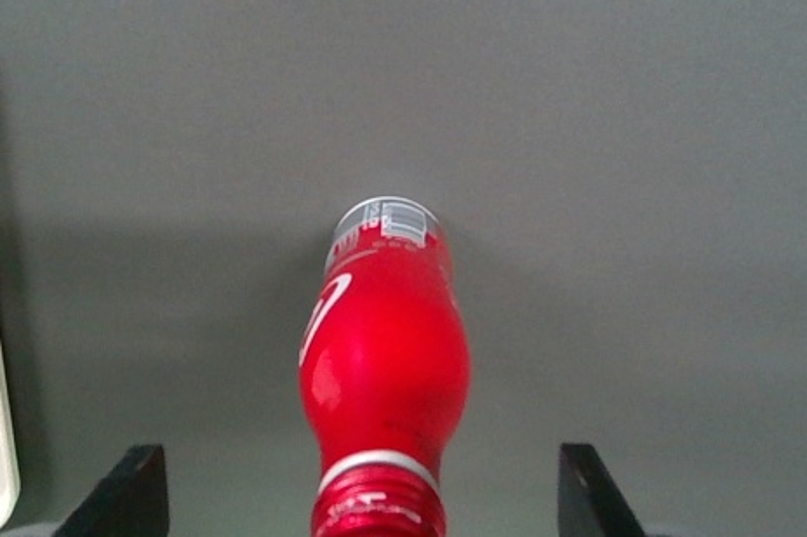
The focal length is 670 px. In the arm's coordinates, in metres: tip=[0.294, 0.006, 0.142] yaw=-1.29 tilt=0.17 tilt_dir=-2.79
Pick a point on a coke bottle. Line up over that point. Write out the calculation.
Coke bottle: pixel (380, 400)
Where the gripper would land: (355, 456)
Gap right in the image ≈ 0.006 m
Gap up in the image ≈ 0.009 m
Image right, in the arm's axes = (cos(yaw), sin(yaw)) = (cos(-1.29), sin(-1.29)) = (0.277, -0.961)
Image up, in the arm's axes = (-sin(yaw), cos(yaw)) = (0.961, 0.277)
Move = gap right * image right + gap up * image up = 0.006 * (0.277, -0.961) + 0.009 * (0.961, 0.277) = (0.010, -0.003) m
New position = tip + move = (0.294, 0.006) + (0.010, -0.003) = (0.304, 0.003) m
Distance to move = sqrt(0.010^2 + (-0.003)^2) = 0.010 m
Lined up before the move (within 0.02 m)? 0.010 < 0.02, so yes
